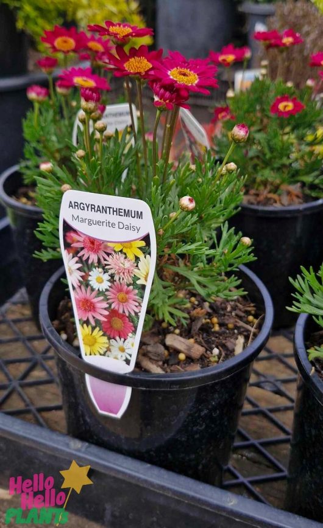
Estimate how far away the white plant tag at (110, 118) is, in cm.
34.2
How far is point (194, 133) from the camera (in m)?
0.33
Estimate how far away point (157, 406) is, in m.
0.26
